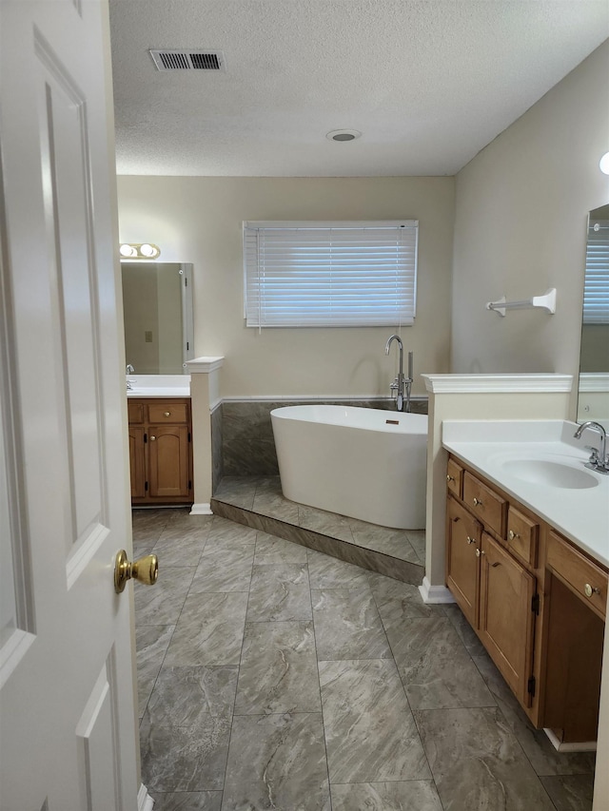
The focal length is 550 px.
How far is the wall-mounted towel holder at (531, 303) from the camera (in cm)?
283.2
